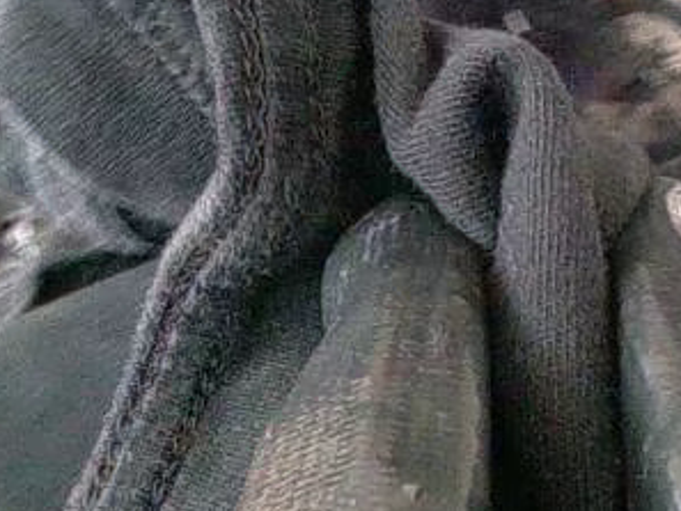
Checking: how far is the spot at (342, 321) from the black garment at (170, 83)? 4.4 centimetres
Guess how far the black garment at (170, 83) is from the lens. 10.3 centimetres
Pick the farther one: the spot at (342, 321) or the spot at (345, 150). The spot at (345, 150)
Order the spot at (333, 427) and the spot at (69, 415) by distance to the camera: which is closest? The spot at (333, 427)
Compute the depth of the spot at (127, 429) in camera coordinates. 9.1 centimetres
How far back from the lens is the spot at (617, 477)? 6.5 centimetres
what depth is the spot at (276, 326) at 9.0 centimetres
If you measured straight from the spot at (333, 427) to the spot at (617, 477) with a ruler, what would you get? 2.1 centimetres
